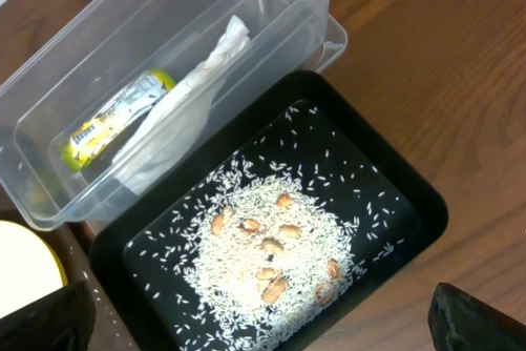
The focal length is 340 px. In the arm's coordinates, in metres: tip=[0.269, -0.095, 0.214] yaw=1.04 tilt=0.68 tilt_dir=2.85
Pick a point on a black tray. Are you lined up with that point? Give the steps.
Black tray: pixel (300, 115)
Where the gripper would land, going straight down: (304, 280)
Error right in the picture ≈ 0.000 m
Error up in the picture ≈ 0.159 m
Picture right, in the arm's axes = (cos(yaw), sin(yaw)) = (cos(1.04), sin(1.04)) = (0.506, 0.862)
Picture up, in the arm's axes = (-sin(yaw), cos(yaw)) = (-0.862, 0.506)
Move = error right · picture right + error up · picture up = 0.000 · (0.506, 0.862) + 0.159 · (-0.862, 0.506) = (-0.137, 0.080) m
Target = tip + move = (0.269, -0.095) + (-0.137, 0.080) = (0.132, -0.015) m
Length of the move = √((-0.137)² + 0.080²) = 0.159 m
Lined up (within 0.02 m)? 0.159 ≥ 0.02, so no
